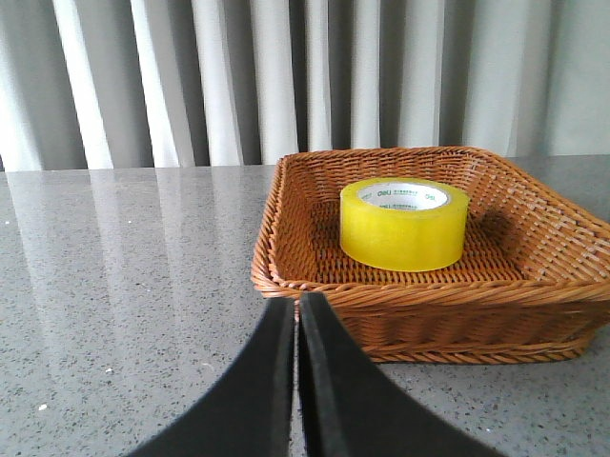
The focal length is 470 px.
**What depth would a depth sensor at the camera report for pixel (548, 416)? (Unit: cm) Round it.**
Pixel (548, 416) sits about 26 centimeters away.

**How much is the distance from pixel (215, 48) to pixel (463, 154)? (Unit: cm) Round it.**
I get 40 centimeters.

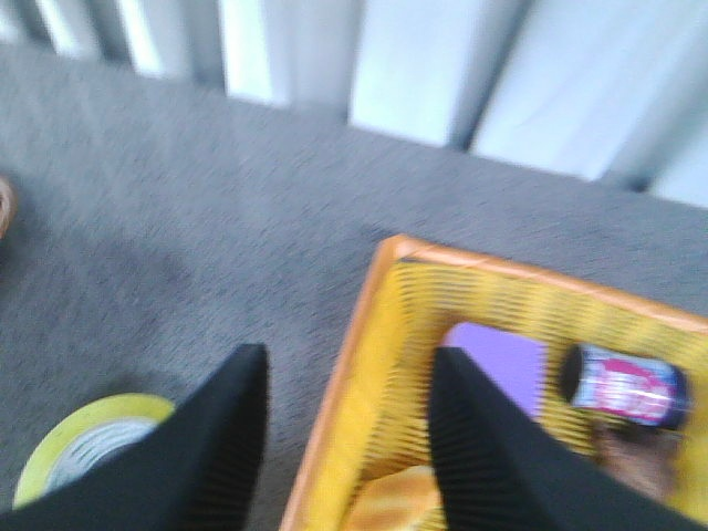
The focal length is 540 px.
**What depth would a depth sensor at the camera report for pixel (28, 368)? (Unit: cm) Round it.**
Pixel (28, 368) sits about 40 centimeters away.

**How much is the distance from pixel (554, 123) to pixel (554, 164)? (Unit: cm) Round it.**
I get 6 centimeters.

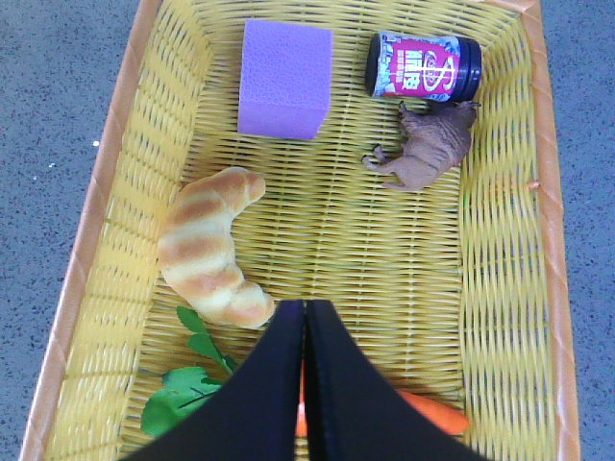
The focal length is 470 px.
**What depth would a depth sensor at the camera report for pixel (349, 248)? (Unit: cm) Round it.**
Pixel (349, 248) sits about 35 centimeters away.

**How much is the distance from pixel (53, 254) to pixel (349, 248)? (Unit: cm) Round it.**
I get 21 centimeters.

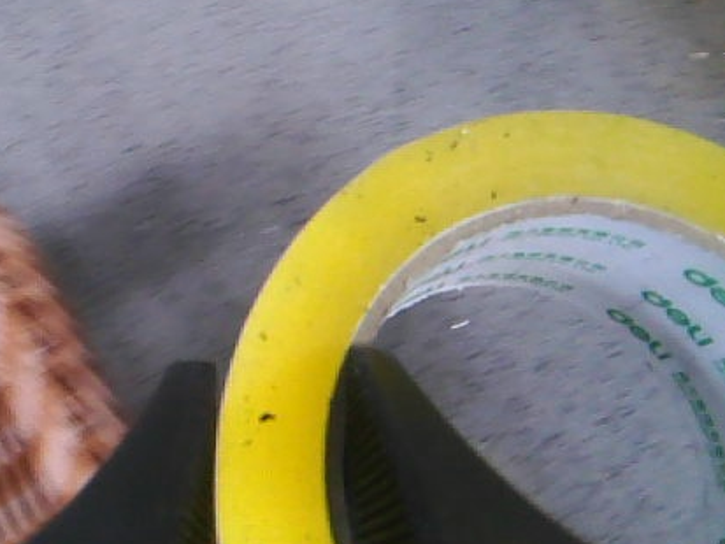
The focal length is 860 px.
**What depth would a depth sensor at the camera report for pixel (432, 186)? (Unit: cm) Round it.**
Pixel (432, 186) sits about 12 centimeters away.

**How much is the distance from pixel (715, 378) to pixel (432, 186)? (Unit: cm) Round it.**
I get 7 centimeters.

